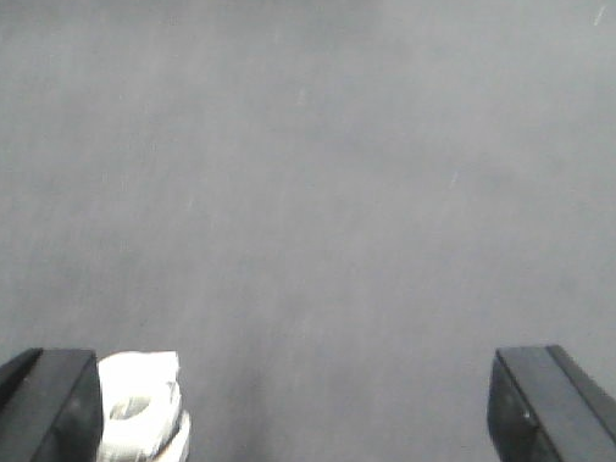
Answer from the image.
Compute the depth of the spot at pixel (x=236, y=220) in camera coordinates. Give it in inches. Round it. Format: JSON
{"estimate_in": 19}
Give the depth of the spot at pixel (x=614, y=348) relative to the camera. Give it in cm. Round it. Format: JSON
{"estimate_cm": 45}
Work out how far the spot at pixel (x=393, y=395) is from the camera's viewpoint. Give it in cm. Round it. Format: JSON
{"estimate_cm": 41}
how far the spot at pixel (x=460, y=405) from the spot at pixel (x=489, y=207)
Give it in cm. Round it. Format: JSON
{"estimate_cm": 19}
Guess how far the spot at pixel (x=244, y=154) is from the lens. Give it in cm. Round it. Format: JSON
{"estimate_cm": 55}
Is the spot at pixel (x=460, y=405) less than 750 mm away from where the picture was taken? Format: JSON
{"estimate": true}
